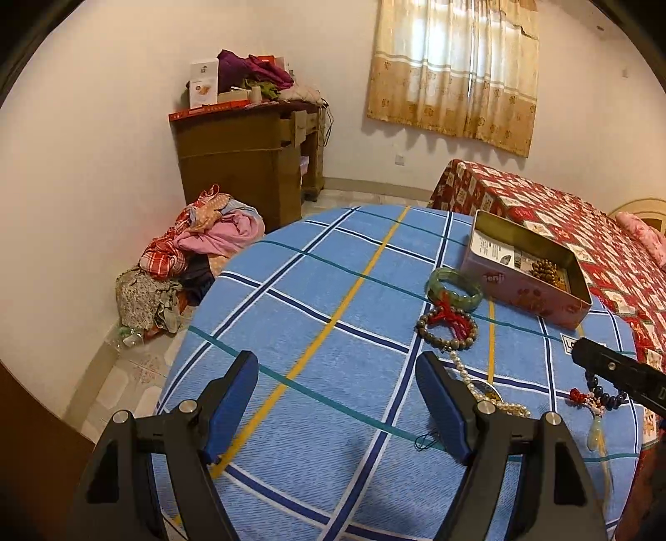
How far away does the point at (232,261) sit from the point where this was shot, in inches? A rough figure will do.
The point at (232,261) sits about 12 in away.
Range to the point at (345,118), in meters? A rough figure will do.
Looks like 1.80 m.
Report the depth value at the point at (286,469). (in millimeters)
Close to 127 mm.
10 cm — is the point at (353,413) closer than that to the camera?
No
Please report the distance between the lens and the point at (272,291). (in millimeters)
Maybe 254 mm.
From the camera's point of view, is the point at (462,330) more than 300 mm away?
No
